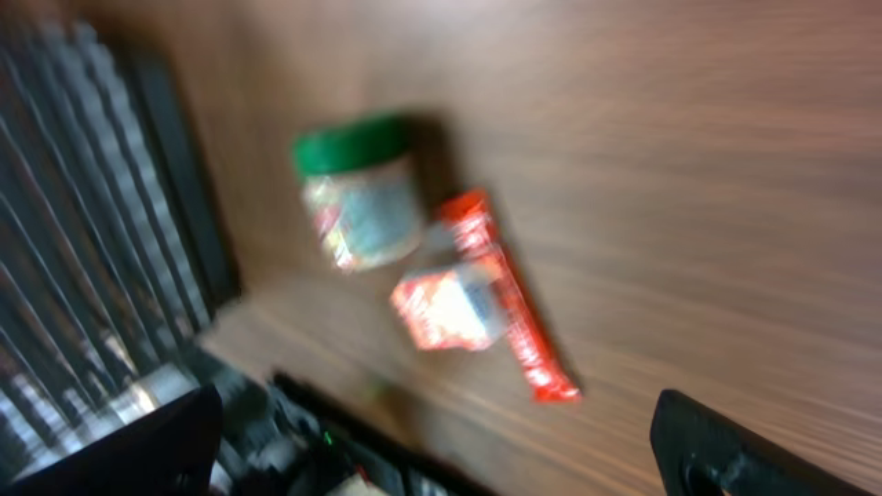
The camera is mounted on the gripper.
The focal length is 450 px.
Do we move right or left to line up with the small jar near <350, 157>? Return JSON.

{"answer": "left"}

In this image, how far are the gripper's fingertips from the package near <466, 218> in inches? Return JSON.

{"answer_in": 7.4}

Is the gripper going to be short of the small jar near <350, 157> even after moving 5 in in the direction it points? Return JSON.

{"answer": true}

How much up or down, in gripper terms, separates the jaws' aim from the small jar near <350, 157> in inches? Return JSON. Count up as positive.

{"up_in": 0.6}

